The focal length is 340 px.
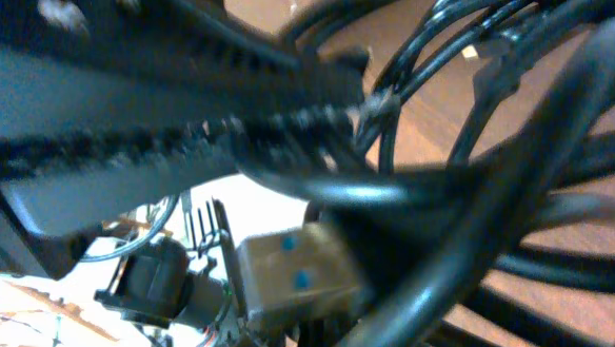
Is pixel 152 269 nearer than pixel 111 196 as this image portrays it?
No

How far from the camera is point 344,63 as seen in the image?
0.283 feet

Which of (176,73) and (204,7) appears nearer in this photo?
(176,73)

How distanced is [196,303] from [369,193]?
0.391 m

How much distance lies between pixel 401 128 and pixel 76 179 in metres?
0.427

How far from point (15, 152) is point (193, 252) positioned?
18.26 inches

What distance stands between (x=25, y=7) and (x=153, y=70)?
21 mm

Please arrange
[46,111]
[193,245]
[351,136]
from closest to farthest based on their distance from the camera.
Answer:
[46,111]
[351,136]
[193,245]

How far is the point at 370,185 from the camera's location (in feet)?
0.209

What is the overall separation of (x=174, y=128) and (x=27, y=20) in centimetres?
2.8

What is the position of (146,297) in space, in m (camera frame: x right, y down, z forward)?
(-0.158, 0.123, 0.338)

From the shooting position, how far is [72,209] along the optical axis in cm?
7.7

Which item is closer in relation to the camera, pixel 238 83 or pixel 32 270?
pixel 238 83

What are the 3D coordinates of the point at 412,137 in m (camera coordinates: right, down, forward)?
(0.135, -0.046, 0.439)

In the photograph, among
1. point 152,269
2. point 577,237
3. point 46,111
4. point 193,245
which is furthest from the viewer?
point 193,245

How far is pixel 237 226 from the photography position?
53.9 cm

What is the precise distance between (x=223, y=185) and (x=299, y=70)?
56.0cm

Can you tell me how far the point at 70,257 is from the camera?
0.098 m

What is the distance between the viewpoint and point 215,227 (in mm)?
530

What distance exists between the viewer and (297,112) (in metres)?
0.073

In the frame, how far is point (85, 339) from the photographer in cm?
193.4

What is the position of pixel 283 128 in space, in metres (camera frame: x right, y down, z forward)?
(-0.005, -0.010, 0.076)

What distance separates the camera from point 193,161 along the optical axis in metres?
0.075
